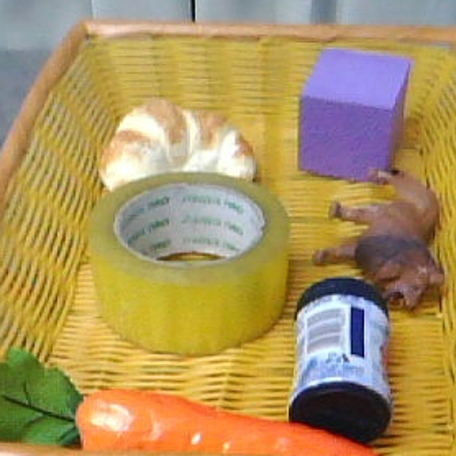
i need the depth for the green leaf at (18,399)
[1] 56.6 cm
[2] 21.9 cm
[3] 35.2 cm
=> [3] 35.2 cm
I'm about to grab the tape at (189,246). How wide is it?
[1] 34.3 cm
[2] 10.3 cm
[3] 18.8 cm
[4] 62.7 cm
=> [2] 10.3 cm
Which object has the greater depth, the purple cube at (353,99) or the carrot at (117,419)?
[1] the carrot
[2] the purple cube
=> [2] the purple cube
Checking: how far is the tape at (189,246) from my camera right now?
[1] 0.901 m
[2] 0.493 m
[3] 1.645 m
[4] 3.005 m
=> [2] 0.493 m
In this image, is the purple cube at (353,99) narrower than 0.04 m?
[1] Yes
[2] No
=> [2] No
